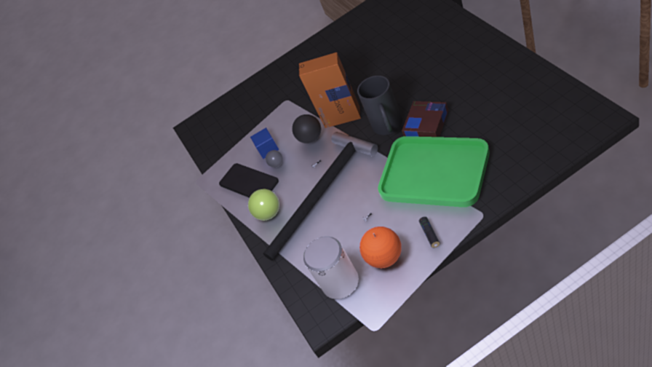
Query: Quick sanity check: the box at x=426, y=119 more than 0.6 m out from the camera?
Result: Yes
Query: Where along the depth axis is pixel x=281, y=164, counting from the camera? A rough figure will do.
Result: 1.5 m
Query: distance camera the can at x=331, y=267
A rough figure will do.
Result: 1.2 m
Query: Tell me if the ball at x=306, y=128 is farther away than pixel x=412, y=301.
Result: No
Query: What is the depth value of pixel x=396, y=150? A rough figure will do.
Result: 1.4 m
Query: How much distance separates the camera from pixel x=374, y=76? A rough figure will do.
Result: 1.4 m
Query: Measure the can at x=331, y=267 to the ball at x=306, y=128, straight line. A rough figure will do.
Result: 0.4 m
